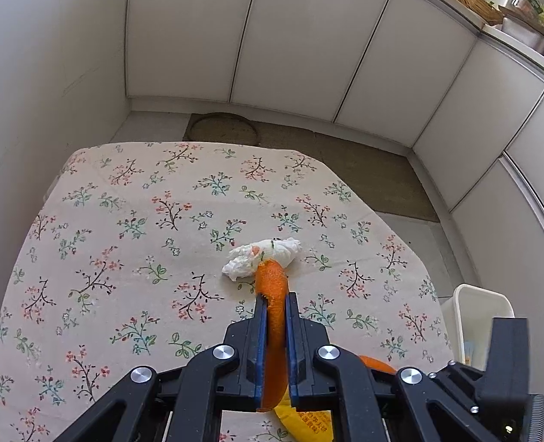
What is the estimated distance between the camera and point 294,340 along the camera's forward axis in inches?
3.18

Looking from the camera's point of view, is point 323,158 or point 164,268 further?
point 323,158

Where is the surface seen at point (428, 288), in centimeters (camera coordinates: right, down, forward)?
(24.6, 10.3, 35.3)

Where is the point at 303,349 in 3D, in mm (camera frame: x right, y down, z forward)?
(10, 41, 77)

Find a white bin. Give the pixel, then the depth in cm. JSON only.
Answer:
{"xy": [480, 312], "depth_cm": 40.8}

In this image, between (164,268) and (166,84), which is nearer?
(164,268)

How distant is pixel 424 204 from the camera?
3.107 ft

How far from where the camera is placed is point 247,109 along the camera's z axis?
93.4cm

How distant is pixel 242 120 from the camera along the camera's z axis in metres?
0.960

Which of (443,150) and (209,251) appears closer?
(209,251)

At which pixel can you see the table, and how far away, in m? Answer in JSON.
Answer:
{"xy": [107, 222], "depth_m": 0.288}

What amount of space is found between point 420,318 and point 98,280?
0.419 meters

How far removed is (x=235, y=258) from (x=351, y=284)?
0.500 feet

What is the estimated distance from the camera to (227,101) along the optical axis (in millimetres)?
881

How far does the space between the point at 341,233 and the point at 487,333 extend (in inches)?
17.48

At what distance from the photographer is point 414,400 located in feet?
0.161

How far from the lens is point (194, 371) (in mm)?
64

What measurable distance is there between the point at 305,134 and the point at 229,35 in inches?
19.25

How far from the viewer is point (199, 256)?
0.294 meters
